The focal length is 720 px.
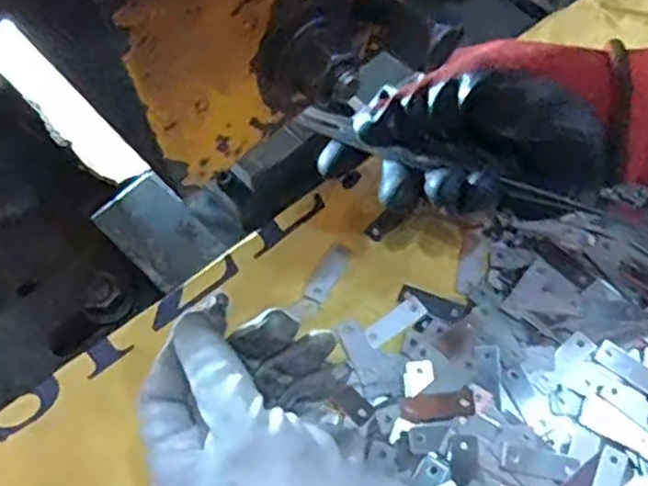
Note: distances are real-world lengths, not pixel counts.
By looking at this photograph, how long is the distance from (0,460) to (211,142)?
20.4 centimetres

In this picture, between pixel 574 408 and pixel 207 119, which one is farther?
pixel 574 408

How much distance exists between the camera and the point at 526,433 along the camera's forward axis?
1.085ft

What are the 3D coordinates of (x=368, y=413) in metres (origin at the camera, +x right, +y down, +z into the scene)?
(0.021, 0.081, 0.344)

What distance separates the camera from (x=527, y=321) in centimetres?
35.4

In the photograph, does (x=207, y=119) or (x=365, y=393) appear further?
(x=365, y=393)

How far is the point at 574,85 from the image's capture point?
0.297 metres

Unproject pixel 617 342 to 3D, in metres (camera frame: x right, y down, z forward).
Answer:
(0.142, 0.048, 0.346)

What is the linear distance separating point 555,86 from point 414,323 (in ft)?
0.443

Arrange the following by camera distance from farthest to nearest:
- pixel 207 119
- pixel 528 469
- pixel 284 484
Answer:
pixel 528 469 > pixel 284 484 > pixel 207 119

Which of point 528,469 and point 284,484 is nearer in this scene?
point 284,484

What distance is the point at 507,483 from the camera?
1.056 ft

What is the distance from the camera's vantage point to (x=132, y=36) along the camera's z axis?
17.4cm

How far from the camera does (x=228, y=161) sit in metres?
0.237

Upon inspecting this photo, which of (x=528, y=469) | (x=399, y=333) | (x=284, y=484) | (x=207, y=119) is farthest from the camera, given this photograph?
(x=399, y=333)

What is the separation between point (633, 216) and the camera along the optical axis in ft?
1.228

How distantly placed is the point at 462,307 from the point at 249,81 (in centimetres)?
19.2

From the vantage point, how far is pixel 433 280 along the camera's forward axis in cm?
37.7

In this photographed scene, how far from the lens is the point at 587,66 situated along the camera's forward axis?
29.9 cm

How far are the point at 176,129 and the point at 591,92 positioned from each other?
0.178 meters

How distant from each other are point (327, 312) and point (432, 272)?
0.195ft

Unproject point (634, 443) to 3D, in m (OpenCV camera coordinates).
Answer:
(0.143, 0.092, 0.328)

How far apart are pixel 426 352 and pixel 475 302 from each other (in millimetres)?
37
